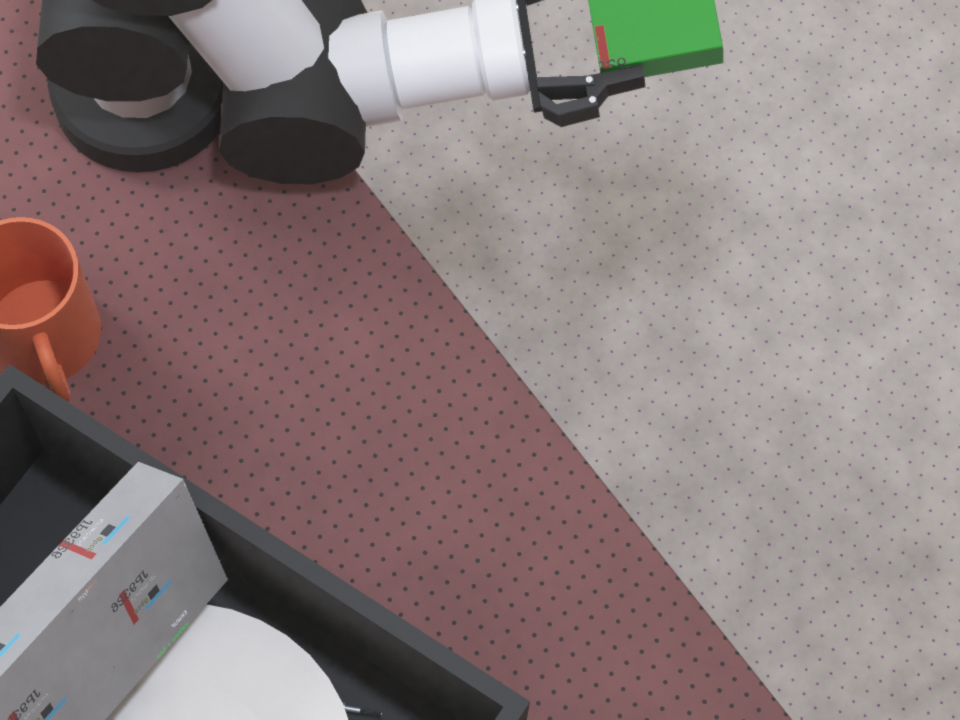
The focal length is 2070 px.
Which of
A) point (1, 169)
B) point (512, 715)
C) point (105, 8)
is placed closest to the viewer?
point (512, 715)

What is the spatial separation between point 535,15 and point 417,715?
4.004 feet

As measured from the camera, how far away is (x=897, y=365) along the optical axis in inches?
88.64

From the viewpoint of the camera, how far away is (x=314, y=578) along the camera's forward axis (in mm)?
1286

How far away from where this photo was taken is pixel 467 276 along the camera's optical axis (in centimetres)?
228.2

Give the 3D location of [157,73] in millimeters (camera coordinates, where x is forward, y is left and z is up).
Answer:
(1409, 220, 195)

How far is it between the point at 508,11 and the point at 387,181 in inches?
35.64

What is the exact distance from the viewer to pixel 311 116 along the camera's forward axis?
1403mm

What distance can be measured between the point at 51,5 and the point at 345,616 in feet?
1.479

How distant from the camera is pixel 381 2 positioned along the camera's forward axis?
241.2 centimetres

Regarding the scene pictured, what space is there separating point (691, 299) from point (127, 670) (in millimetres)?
1123

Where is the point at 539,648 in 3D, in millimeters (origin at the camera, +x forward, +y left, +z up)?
(1395, -40, -195)

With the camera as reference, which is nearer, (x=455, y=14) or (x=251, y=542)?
(x=251, y=542)

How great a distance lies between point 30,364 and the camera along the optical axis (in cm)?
142.4

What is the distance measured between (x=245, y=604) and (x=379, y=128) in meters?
1.043

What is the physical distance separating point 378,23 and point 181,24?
143mm

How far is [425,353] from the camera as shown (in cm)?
147.4

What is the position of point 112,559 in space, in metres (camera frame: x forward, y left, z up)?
(1.243, 0.221, -0.120)

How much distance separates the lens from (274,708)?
4.293 ft

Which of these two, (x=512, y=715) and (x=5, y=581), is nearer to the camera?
(x=512, y=715)

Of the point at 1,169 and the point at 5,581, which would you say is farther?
the point at 1,169

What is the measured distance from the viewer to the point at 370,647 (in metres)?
1.347

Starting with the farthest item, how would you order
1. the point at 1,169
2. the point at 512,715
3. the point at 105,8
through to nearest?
the point at 1,169 → the point at 105,8 → the point at 512,715
